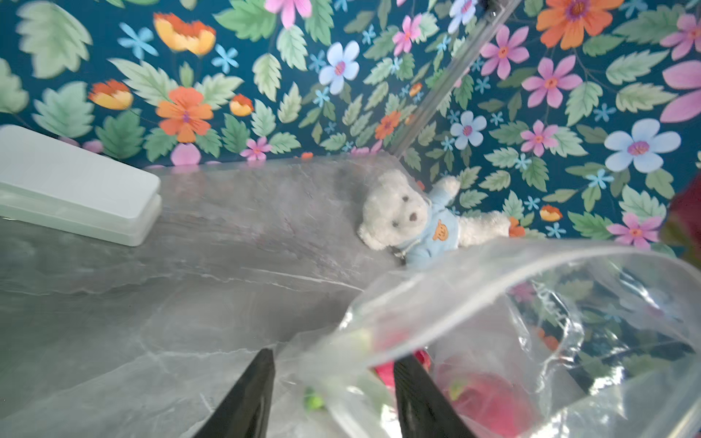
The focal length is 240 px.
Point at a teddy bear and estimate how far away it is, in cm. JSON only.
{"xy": [409, 220], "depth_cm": 43.2}
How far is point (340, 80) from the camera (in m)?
0.471
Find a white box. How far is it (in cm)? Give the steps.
Position in the image: (76, 185)
Opposite edges: (66, 231), (84, 150)
Size in the image = √((84 - 66)² + (231 - 150)²) = 83 px
Actual size ≈ 8.6 cm
Distance = focal length × actual size / size in the image = 240 × 8.6 / 83 = 24.9 cm
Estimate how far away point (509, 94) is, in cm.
57.2
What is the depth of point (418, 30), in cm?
48.1
